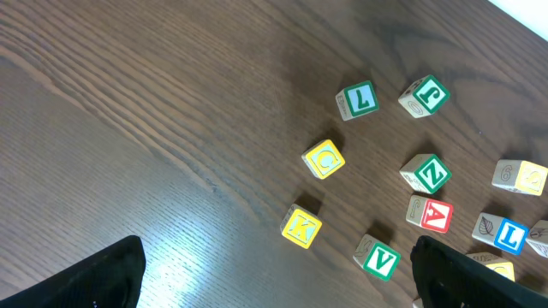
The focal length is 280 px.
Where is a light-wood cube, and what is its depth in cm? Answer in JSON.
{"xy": [520, 175], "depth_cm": 28.0}
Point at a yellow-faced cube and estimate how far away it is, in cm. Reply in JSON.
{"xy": [322, 157], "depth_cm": 27.0}
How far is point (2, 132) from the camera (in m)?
0.284
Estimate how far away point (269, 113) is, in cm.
29.8
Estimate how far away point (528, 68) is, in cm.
31.4
